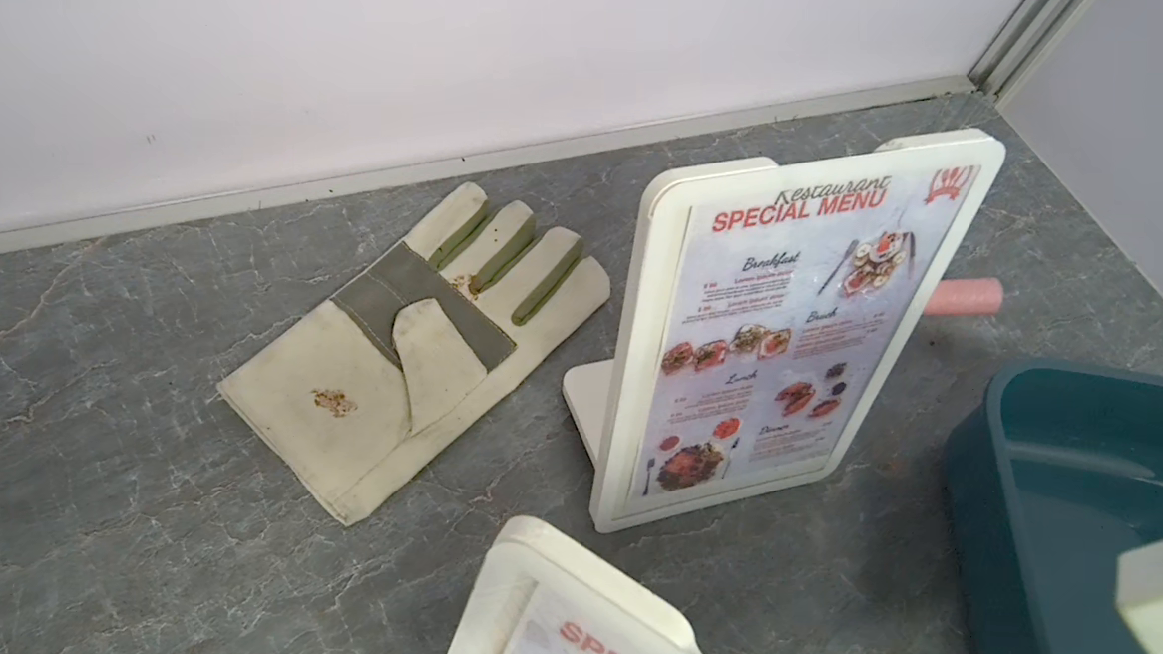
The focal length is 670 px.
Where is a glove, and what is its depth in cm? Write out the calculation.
Location: (400, 361)
Edge pixels: (283, 458), (537, 236)
Apparent size = sqrt((537 - 283)^2 + (458 - 236)^2) = 337 px
True size ≈ 24.0 cm
Depth = focal length * true size / apparent size = 670 * 24.0 / 337 = 47.7 cm
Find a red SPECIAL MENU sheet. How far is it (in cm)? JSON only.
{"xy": [806, 265], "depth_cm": 30.9}
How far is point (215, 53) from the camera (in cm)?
45.1
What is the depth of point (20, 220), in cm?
49.3
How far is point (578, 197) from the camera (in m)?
0.549
